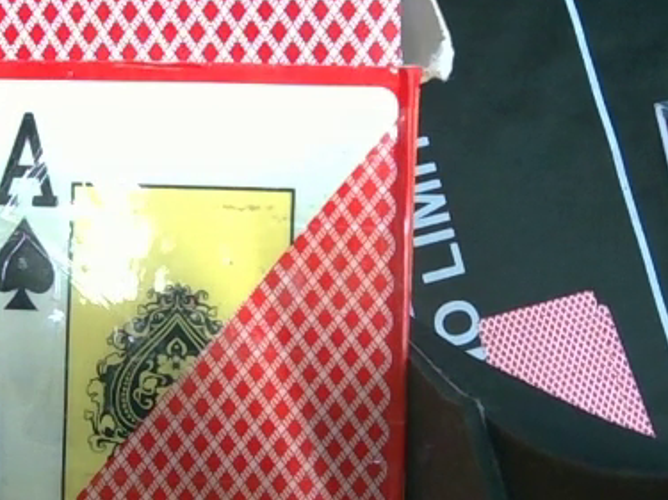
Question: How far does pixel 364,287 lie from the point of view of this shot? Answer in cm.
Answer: Depth: 10.8cm.

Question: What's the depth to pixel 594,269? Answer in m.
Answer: Around 0.414m.

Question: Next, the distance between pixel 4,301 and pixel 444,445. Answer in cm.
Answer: They're about 6.0cm apart.

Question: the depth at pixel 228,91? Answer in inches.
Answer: Somewhere near 4.2in.

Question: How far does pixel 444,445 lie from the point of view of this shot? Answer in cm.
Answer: Close to 9.6cm.

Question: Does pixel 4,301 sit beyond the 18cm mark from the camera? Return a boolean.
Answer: False

